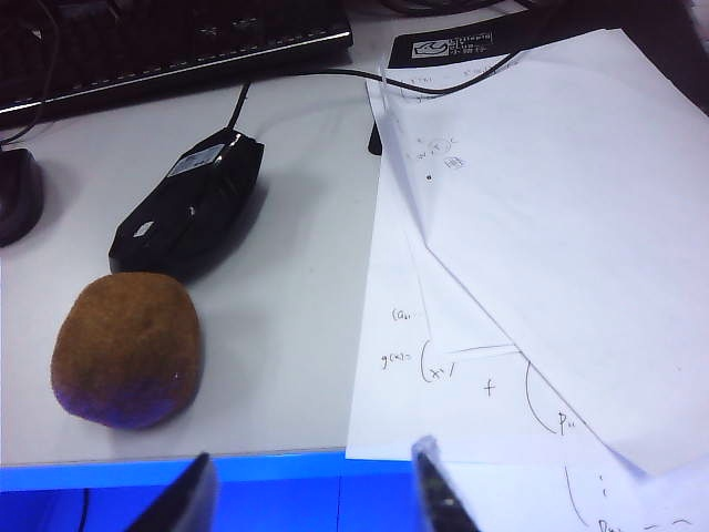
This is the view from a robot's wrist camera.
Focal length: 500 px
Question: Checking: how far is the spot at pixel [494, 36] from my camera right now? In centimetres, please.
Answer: 47 centimetres

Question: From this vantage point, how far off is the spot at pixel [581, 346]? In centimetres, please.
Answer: 22 centimetres

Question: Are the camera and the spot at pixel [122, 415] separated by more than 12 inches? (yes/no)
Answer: no

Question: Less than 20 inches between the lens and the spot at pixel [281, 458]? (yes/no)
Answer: yes

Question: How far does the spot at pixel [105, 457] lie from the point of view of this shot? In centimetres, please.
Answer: 22 centimetres

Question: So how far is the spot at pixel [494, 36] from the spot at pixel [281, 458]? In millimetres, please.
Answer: 420 millimetres

